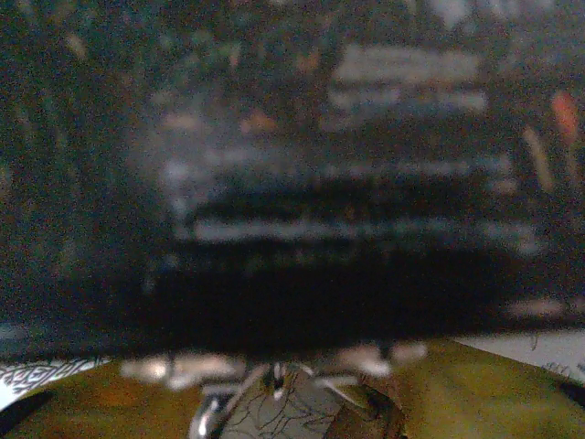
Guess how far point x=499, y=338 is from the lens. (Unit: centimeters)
11
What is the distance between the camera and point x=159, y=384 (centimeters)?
7
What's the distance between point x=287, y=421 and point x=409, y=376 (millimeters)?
39
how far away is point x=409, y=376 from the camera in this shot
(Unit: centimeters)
8
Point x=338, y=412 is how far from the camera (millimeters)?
98
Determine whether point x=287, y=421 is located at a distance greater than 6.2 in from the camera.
no
